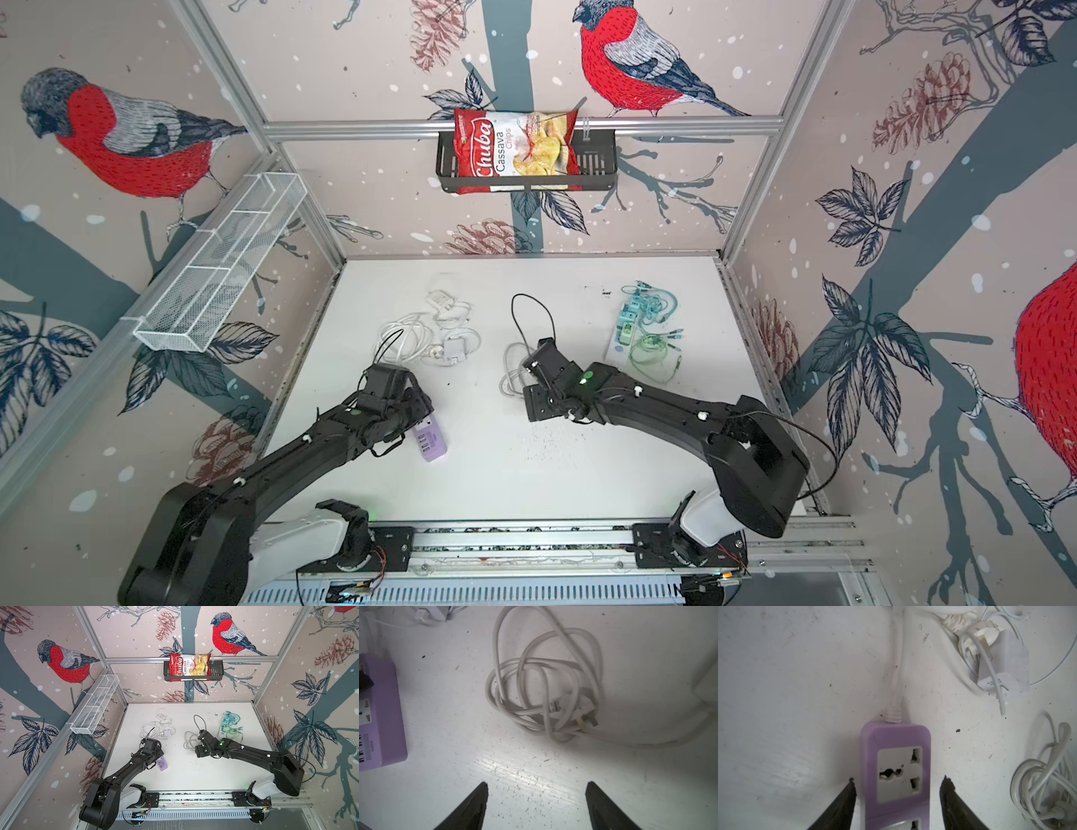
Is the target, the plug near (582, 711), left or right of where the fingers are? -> Right
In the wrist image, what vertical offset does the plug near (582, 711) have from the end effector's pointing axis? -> Up by 3.1 cm
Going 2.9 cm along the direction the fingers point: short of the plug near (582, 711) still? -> Yes
